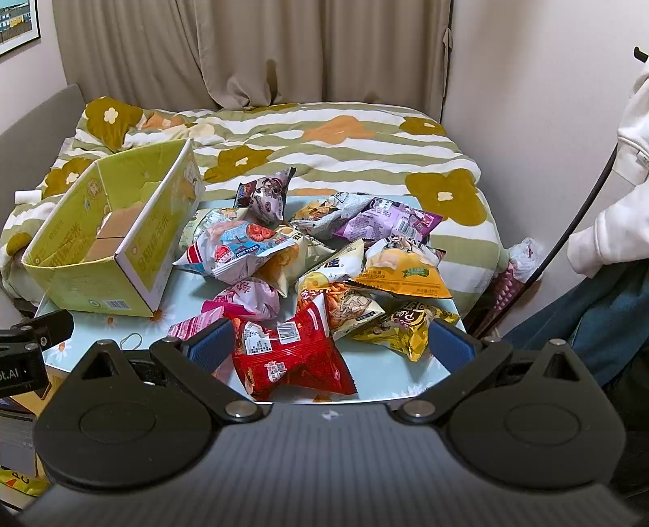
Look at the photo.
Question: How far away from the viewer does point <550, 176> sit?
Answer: The distance between the lens and point <550, 176> is 70.9cm.

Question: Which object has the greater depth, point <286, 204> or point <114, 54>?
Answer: Depth comparison of point <286, 204> and point <114, 54>: the farther is point <114, 54>.

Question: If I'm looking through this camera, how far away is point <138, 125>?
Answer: In this image, the depth of point <138, 125> is roughly 110.0cm.

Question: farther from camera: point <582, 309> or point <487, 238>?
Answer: Of the pair point <582, 309> and point <487, 238>, the one farther out is point <487, 238>.

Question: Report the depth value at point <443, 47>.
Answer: From the lens, point <443, 47> is about 116.3cm away.

